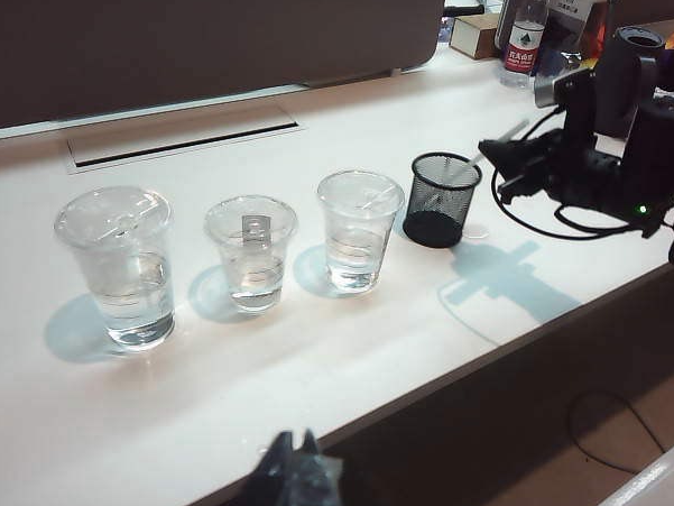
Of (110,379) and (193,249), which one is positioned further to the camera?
(193,249)

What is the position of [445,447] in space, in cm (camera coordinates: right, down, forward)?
(27.7, 49.4, 130.0)

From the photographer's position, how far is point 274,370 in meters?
0.519

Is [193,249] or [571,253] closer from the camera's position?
[193,249]

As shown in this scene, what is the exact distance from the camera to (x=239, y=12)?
0.898m

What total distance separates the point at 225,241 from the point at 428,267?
10.86 inches

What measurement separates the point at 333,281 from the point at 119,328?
0.238m

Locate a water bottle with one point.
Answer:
(524, 31)

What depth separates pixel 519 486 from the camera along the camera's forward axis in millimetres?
1234

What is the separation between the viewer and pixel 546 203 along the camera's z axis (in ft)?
2.591

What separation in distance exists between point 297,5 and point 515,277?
64.4cm

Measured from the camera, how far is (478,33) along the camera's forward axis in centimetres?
125.1

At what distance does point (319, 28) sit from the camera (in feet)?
3.254

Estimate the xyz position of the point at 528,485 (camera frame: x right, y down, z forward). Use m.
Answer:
(0.464, 0.562, 1.235)

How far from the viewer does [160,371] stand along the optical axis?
1.671 feet

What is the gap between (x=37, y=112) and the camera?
2.748ft

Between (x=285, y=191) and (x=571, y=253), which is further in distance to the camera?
(x=285, y=191)

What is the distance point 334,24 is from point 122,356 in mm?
766
